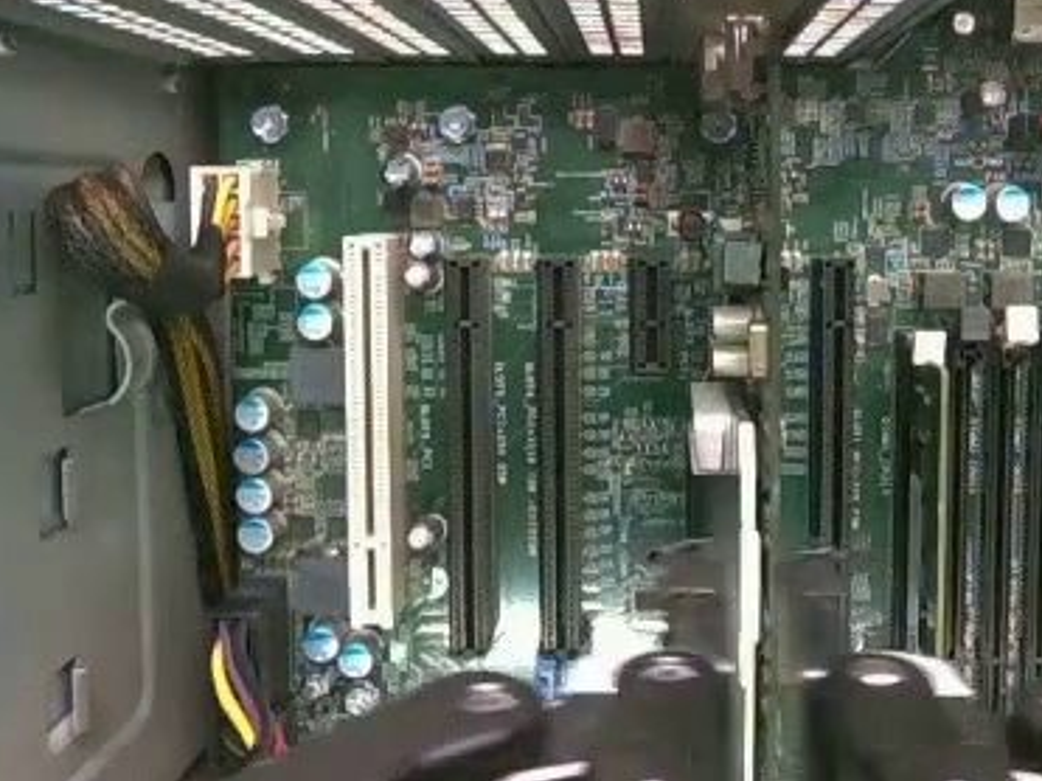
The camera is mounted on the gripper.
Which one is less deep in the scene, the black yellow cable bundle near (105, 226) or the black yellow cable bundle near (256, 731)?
The black yellow cable bundle near (105, 226).
